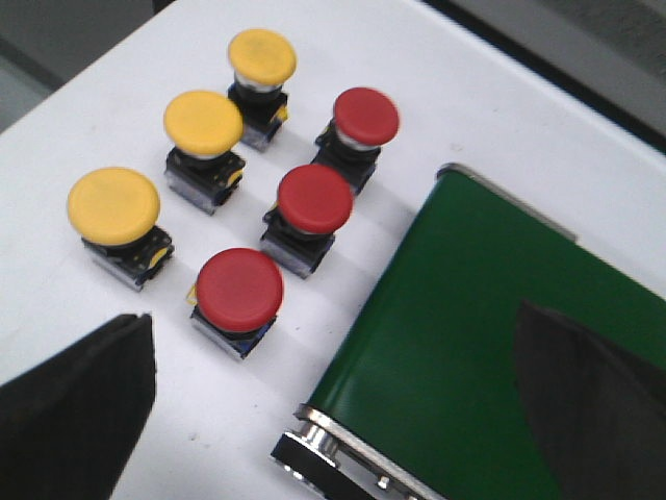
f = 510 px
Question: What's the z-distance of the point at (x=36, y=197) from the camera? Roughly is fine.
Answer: It's roughly 29 centimeters from the lens.

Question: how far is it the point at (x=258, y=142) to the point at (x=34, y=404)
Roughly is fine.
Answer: Roughly 27 centimeters in a straight line.

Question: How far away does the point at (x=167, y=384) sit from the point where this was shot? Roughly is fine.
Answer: About 27 centimeters.

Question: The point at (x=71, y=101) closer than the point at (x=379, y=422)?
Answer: No.

